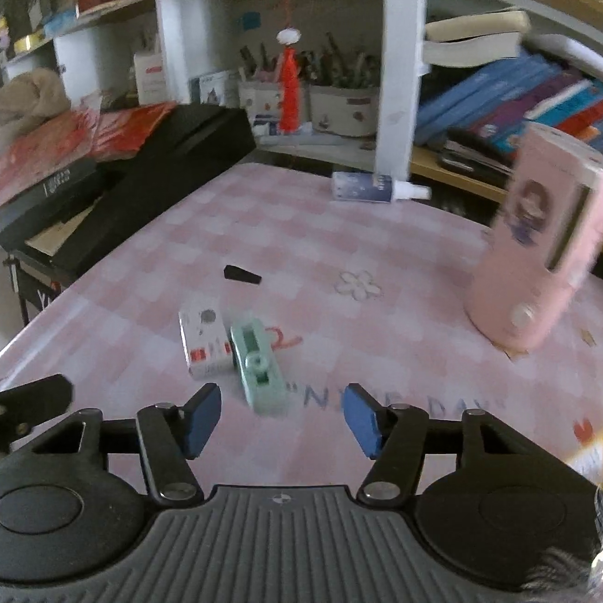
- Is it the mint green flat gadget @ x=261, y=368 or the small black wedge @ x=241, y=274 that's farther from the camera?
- the small black wedge
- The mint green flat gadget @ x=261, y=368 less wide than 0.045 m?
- yes
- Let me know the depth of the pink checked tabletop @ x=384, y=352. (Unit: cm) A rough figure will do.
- 24 cm
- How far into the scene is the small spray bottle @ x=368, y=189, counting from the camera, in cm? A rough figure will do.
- 37 cm
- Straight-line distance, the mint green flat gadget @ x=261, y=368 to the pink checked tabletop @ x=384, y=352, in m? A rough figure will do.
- 0.09 m
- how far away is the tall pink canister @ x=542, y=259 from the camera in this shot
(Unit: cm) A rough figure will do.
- 18 cm
